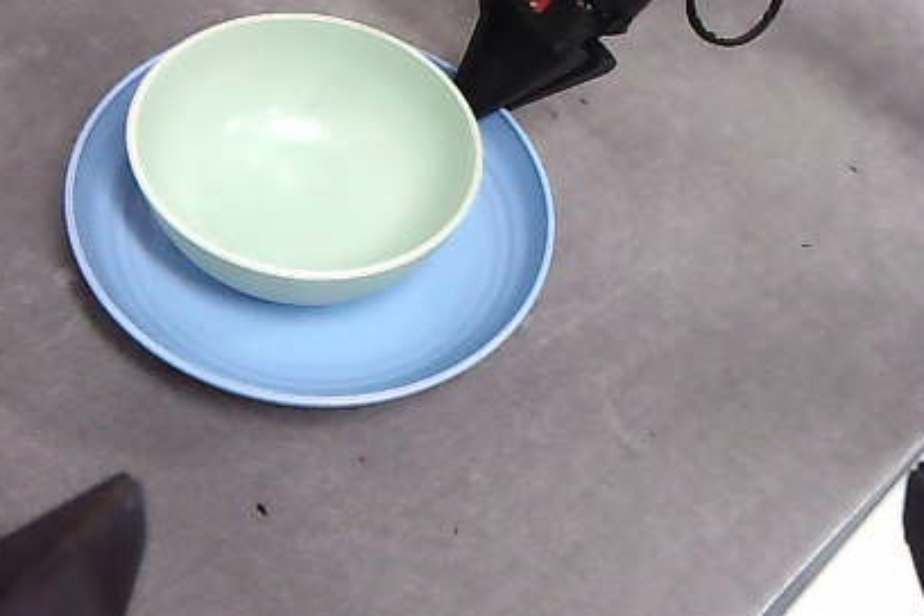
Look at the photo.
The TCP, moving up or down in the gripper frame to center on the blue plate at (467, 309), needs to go 11.3 cm down.
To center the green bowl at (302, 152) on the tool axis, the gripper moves 10.6 cm left and 5.4 cm down.
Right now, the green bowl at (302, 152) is 37.7 cm from the gripper tips.
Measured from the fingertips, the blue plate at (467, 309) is 33.4 cm away.
